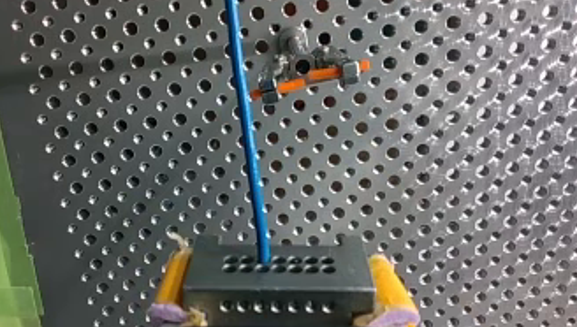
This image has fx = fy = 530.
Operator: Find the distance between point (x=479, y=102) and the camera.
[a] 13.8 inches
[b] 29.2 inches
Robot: [a]
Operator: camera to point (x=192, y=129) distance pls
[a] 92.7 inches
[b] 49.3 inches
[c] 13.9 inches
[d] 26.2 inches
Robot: [c]
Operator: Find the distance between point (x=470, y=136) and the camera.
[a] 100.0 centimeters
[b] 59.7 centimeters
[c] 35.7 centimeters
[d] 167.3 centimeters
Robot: [c]
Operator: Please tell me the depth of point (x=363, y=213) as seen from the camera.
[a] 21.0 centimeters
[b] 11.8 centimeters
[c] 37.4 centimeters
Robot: [c]
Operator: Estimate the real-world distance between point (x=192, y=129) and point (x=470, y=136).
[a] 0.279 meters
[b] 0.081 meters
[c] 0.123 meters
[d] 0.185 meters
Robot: [d]
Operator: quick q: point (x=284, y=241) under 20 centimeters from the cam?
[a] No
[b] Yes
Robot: [a]
